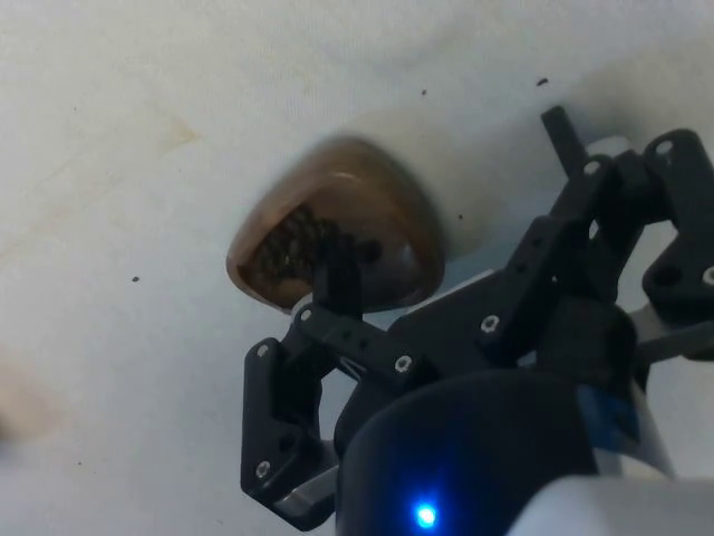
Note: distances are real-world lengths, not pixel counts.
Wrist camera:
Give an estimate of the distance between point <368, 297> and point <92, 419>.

0.240 meters

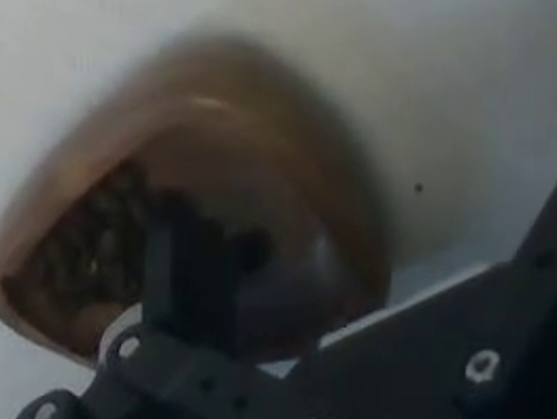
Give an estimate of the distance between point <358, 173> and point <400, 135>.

0.013 meters

